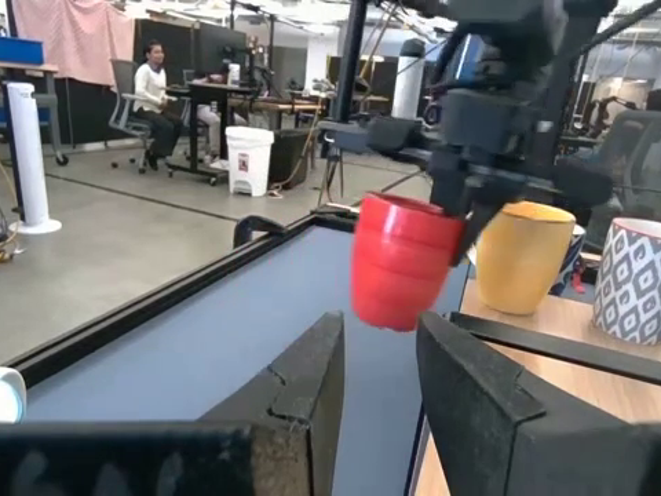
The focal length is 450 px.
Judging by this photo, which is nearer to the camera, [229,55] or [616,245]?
[616,245]

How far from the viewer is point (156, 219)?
118.64 inches

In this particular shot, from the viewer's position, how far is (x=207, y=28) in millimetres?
3617

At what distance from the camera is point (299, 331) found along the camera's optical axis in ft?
1.535

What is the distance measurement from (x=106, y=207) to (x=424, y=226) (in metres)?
3.248

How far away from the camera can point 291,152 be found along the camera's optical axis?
154.35 inches

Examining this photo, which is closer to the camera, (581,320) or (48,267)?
(581,320)

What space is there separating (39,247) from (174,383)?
250.7cm

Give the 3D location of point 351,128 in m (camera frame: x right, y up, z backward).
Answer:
(0.057, 0.316, -1.184)

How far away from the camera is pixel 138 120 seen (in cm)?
385.2

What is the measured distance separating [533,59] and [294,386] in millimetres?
336

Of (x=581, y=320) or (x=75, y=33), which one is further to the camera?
(x=75, y=33)

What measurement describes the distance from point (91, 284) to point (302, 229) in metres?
1.704

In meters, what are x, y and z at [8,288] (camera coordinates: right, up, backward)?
(-1.420, -0.180, -1.984)

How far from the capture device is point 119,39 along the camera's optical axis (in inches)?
160.18

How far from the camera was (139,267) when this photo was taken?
229.0 centimetres

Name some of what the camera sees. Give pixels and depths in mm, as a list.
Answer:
- red mug (405,262): 350 mm
- grey-patterned mug (647,276): 389 mm

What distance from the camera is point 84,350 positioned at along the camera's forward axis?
1.298 ft
